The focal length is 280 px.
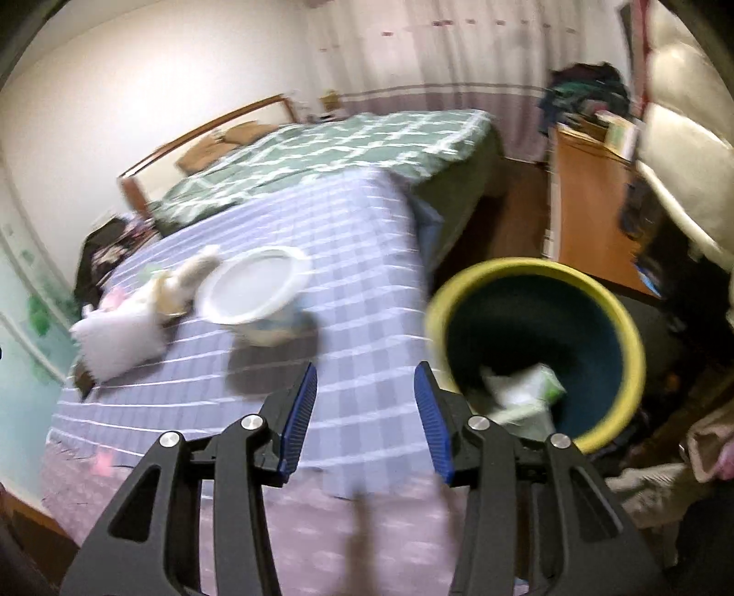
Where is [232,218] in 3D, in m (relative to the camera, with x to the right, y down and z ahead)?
(-0.227, -0.140, 0.435)

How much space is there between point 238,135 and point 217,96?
1.760 feet

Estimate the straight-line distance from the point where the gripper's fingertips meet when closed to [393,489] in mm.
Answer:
71

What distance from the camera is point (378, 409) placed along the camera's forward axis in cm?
17.1

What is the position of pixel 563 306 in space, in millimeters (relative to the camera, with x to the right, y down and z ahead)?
(247, 7, 286)

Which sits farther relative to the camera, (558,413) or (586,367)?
(558,413)

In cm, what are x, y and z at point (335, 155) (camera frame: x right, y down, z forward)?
(-13.6, -68.8, 121.6)

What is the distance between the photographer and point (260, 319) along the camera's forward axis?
187 millimetres

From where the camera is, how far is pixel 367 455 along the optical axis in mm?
150

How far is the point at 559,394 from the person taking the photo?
309mm

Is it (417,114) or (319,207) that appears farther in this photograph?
(417,114)

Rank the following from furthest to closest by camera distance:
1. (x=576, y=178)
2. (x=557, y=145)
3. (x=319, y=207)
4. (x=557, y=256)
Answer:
(x=557, y=145) > (x=576, y=178) > (x=557, y=256) > (x=319, y=207)

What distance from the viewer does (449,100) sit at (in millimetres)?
2136

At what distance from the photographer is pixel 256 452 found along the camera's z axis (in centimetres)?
6.7

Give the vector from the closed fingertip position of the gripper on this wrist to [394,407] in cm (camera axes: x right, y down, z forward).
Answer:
(1.8, 3.2, 4.0)

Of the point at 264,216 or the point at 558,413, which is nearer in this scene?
the point at 558,413

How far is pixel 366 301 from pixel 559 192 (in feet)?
2.512

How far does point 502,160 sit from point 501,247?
825 mm

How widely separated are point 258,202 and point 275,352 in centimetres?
31.8

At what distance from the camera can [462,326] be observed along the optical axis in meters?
0.313

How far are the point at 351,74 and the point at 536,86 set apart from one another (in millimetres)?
1964

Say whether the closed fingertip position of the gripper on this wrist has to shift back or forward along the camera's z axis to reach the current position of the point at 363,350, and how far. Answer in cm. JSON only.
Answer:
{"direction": "forward", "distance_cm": 7.8}

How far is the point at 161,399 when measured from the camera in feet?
0.693

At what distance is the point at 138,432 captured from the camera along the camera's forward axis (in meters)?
0.185

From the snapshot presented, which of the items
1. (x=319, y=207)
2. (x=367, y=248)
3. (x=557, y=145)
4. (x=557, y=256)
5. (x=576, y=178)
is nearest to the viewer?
(x=367, y=248)

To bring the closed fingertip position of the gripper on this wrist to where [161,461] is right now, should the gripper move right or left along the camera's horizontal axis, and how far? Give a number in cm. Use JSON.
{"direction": "left", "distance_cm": 5.7}

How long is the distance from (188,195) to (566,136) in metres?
2.341
